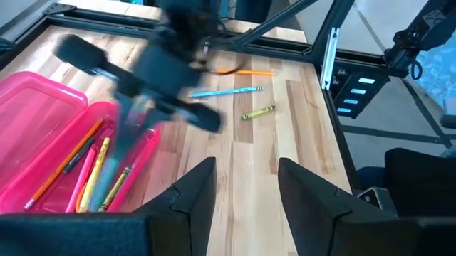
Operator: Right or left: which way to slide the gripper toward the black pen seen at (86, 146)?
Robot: left
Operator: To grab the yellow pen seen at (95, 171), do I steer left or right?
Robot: left
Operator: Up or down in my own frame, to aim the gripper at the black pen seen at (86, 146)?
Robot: down
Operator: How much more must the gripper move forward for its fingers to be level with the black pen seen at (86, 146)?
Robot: roughly 26.1 cm
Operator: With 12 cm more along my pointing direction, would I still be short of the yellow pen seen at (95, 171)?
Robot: yep
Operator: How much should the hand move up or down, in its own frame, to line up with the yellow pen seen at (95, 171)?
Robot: down: 13.1 cm
